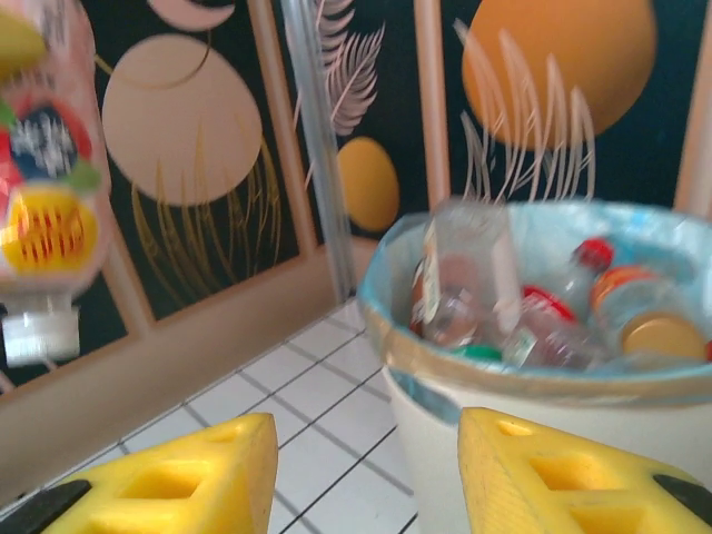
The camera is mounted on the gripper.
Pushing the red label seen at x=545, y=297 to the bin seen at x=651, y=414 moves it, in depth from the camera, closer
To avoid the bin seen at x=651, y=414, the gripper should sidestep left.
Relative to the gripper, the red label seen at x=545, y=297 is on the right.
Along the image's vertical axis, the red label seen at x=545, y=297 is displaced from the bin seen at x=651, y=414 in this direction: up.
